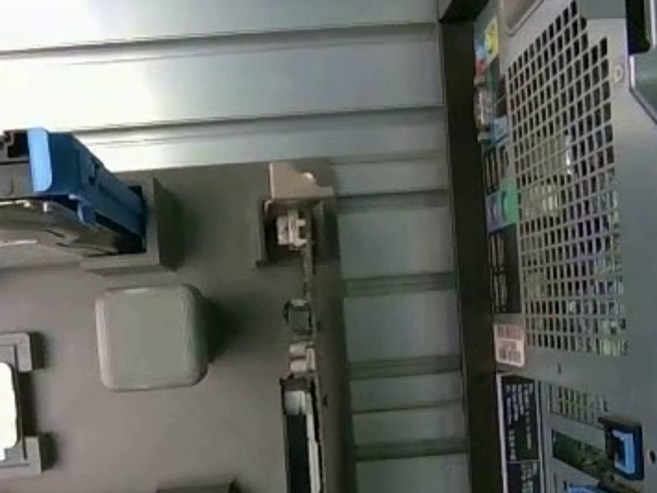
From where the camera sits, does point (x=650, y=321) lie nearer than the gpu at (x=309, y=456)? Write 1 for yes and 0 for no. -> 1
From where the camera sits, does point (x=643, y=225) lie nearer than point (x=495, y=112)? Write 1 for yes and 0 for no. -> 1
Please determine how far apart point (x=495, y=112) and the gpu at (x=309, y=456) are. -> Approx. 16.6 cm.
What's the spatial distance between point (x=396, y=369) and point (x=433, y=228)? -> Approx. 6.9 cm.
